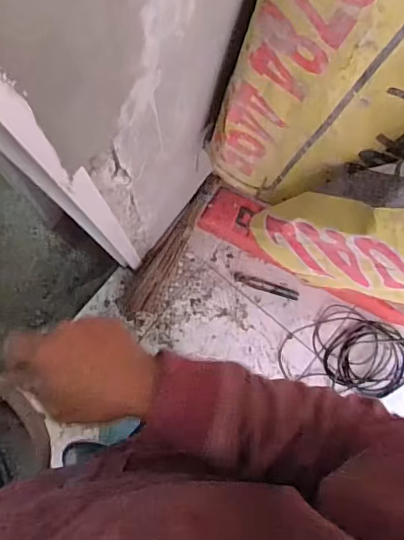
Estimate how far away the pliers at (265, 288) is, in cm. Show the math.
Edges: (233, 274), (298, 297)
Real span across the line of sight ≈ 23.2 cm
Span in the image = √((298 - 233)² + (297 - 274)²) = 69 px
Focal length ≈ 490 px
Depth = focal length × real span / span in the image = 490 × 23.2 / 69 = 164.8 cm
